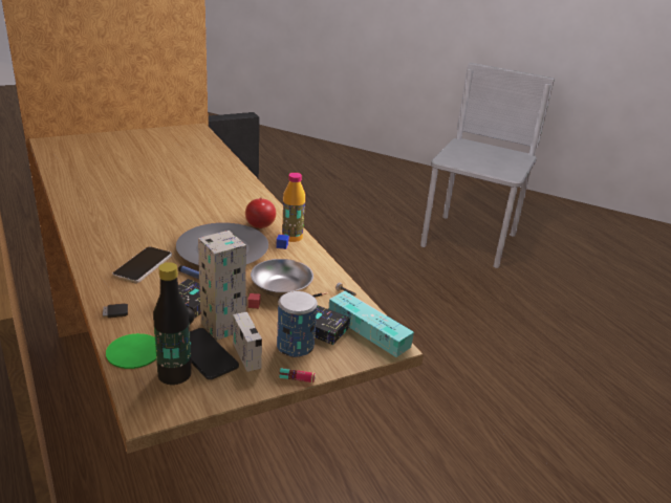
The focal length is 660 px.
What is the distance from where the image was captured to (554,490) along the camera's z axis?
2053 millimetres

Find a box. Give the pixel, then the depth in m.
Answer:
(221, 282), 1.253 m

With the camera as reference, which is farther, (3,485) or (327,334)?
(3,485)

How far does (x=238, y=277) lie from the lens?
1.272 m

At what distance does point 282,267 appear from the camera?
1534 mm

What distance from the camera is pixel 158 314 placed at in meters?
1.126

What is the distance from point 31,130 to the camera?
2.127m

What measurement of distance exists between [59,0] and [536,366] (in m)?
2.097

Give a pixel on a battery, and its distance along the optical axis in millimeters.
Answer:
(297,375), 1217 millimeters

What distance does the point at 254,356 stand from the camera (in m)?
1.227

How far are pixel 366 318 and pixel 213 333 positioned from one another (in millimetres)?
308

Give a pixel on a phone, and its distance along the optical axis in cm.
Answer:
(210, 355), 125.9 cm

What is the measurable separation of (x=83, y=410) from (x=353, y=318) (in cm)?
128.4

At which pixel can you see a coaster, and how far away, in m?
(132, 351), 1.260 m

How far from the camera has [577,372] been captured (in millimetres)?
2567

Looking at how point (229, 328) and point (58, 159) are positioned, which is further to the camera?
point (58, 159)

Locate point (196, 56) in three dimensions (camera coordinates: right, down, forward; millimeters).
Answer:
(-472, -664, 2254)

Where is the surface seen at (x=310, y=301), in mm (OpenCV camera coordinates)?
(-47, 95, 1261)

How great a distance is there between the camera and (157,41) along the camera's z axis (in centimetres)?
217.3

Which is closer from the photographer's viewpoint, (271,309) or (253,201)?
(271,309)

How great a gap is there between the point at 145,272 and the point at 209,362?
351 millimetres
